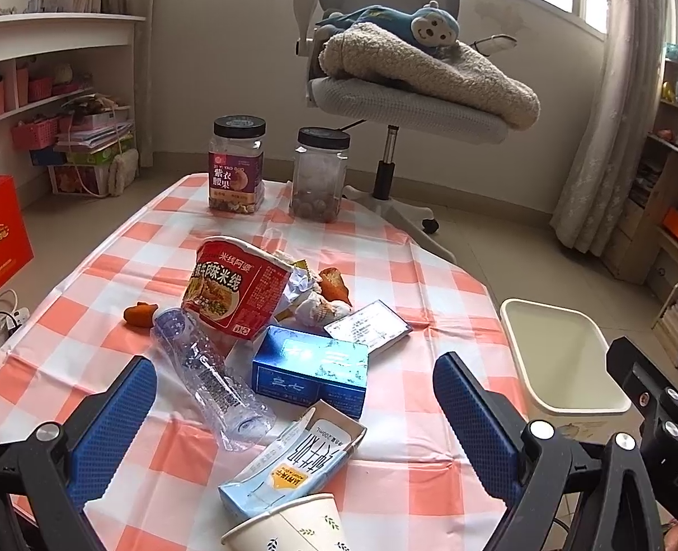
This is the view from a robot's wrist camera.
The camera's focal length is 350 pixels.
Any idea how far the spot at (516, 517) is from the spot at (357, 324), in inches? 13.7
Tell me the distance from the viewpoint to the spot at (367, 550). Report lengths in inches. 8.1
For this photo, is the spot at (516, 517) or the spot at (357, 324) closer to the camera? spot at (516, 517)
What depth does the camera see the spot at (89, 60) at, in inches? 39.8
